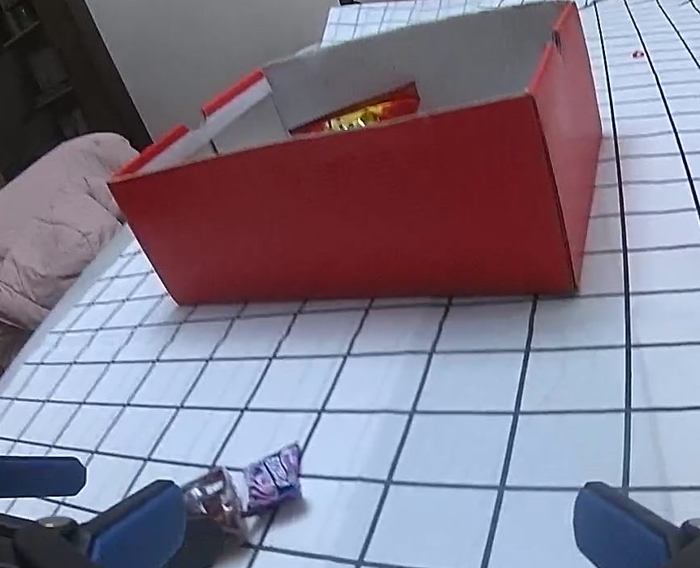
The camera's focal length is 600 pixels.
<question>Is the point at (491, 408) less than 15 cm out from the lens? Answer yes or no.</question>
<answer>No</answer>
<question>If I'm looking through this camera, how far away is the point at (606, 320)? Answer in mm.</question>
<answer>269 mm</answer>
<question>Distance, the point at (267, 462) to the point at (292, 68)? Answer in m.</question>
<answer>0.369 m</answer>
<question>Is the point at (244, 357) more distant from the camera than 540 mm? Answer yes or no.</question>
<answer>No</answer>
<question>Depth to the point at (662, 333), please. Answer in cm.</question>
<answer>24.7 cm</answer>
